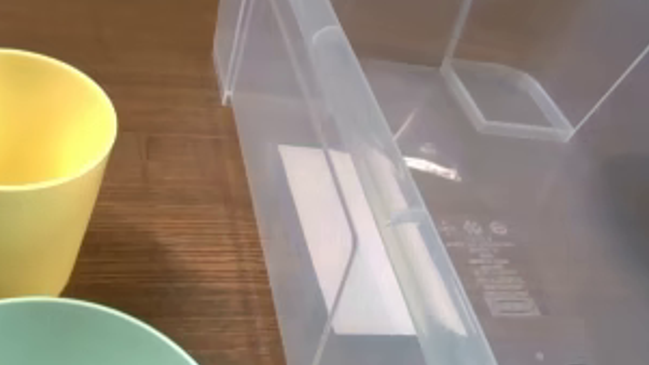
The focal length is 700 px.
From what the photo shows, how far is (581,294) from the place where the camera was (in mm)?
379

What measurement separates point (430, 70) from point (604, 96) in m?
0.112

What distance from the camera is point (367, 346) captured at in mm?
202

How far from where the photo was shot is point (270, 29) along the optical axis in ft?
1.009

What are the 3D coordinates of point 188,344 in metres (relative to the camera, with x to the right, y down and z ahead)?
(-0.056, 0.065, 0.281)

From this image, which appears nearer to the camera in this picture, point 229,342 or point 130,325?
point 130,325

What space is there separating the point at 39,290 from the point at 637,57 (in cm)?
38.0

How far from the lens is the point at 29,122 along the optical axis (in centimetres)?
26.4

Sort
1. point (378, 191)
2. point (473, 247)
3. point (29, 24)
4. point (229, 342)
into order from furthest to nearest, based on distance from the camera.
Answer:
point (29, 24) → point (473, 247) → point (229, 342) → point (378, 191)

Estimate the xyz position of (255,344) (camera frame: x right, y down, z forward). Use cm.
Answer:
(-3.0, 6.7, 29.3)

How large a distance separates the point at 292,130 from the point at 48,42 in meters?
0.208

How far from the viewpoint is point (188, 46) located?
44.7cm

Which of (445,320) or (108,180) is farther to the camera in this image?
(108,180)

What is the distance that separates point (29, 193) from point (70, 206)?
0.021 meters

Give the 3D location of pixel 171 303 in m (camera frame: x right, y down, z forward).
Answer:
(-0.066, 0.051, 0.294)

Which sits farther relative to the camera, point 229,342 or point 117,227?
point 117,227

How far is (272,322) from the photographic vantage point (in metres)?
0.305

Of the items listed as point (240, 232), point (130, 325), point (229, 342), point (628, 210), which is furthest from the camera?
point (628, 210)

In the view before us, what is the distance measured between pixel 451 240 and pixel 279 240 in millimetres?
114

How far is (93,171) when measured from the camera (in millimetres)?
220

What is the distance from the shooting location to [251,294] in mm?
311

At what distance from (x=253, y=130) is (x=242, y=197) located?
0.114ft

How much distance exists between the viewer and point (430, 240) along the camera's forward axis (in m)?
0.166
